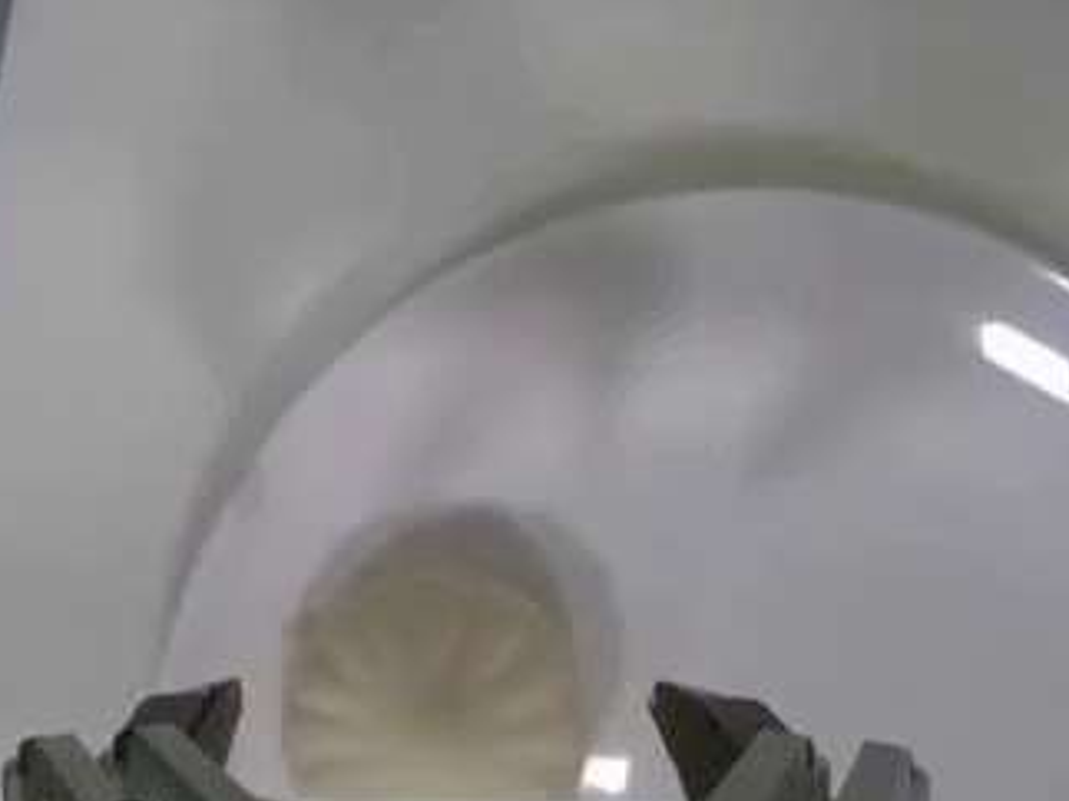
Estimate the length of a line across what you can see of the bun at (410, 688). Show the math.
Actual size ≈ 7.8 cm
Endpoints: (286, 688), (574, 688)
Size in pixels = 574 - 286 = 288 px
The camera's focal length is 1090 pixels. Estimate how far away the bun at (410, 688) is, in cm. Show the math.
Distance from the camera = focal length * actual size / size in pixels = 1090 * 7.8 / 288 = 29.5 cm
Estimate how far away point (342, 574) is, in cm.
29.3
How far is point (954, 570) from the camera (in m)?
0.295
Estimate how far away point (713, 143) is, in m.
0.303
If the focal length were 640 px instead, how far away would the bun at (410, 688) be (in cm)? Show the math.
Distance from the camera = focal length * actual size / size in pixels = 640 * 7.8 / 288 = 17.3 cm
